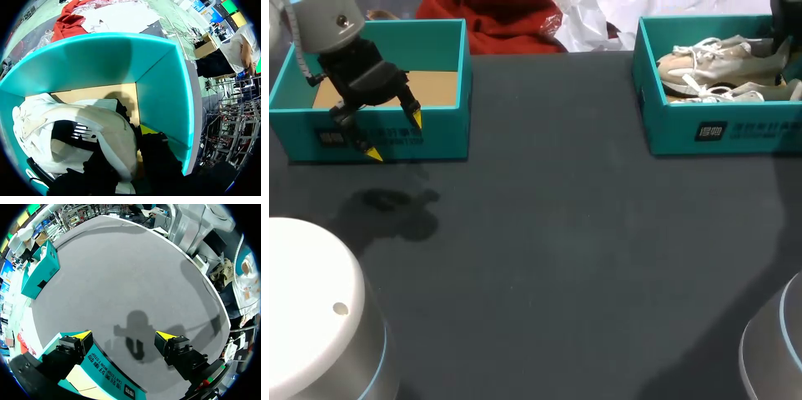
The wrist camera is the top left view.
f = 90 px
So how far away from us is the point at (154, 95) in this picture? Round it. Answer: About 12 cm
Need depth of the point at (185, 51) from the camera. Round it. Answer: About 137 cm
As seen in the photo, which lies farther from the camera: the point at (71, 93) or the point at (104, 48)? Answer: The point at (71, 93)
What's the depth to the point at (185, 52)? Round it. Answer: About 136 cm
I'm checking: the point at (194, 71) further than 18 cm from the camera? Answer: Yep
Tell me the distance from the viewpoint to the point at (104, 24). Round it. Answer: About 94 cm
